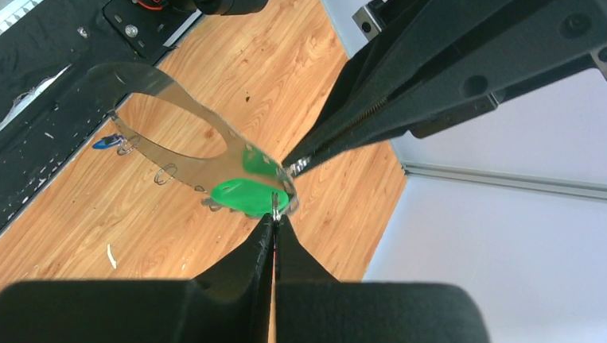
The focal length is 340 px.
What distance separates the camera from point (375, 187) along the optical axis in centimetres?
87.8

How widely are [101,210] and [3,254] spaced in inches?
3.91

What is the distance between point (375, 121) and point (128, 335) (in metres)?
0.128

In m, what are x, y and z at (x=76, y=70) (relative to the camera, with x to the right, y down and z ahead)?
(-0.247, -0.111, 0.361)

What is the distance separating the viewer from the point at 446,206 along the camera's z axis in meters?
0.933

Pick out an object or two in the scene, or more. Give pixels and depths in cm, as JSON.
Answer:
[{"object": "green key", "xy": [243, 195], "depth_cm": 16.5}]

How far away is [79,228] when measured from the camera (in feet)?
1.258

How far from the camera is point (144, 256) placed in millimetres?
446

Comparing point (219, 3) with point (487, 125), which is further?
point (487, 125)

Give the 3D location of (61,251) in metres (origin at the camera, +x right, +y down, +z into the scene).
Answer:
(-0.274, 0.090, 0.372)

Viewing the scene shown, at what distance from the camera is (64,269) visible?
1.237 ft

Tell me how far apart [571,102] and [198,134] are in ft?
2.186

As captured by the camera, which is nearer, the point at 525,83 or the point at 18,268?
the point at 525,83

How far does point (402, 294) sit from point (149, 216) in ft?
1.531

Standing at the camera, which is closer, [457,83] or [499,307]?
[457,83]

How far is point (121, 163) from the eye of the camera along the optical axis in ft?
1.346

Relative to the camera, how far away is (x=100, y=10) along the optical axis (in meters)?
0.369

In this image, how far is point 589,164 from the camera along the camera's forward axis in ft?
2.428
